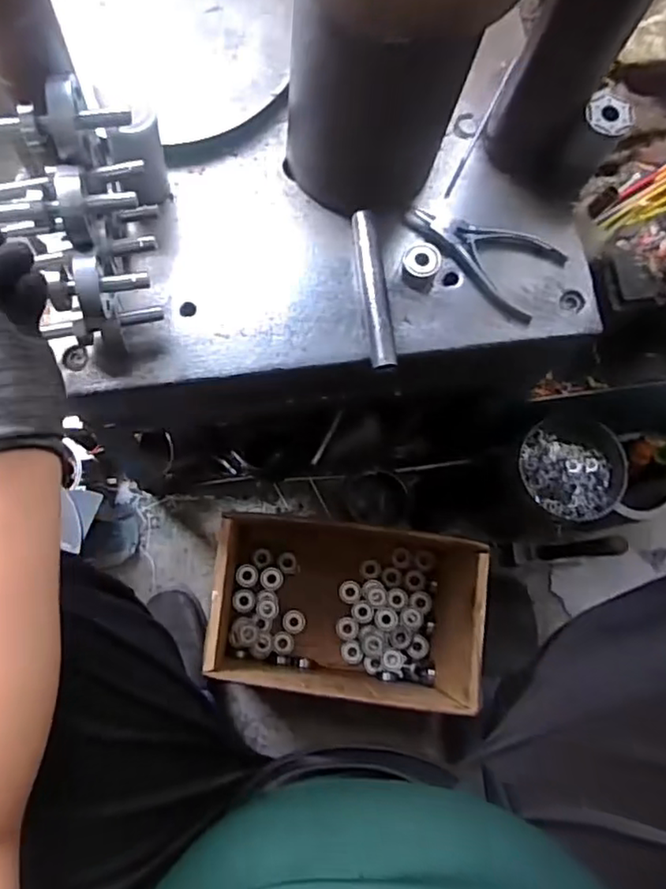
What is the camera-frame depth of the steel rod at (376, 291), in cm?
51.0
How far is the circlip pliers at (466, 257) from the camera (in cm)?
52.6
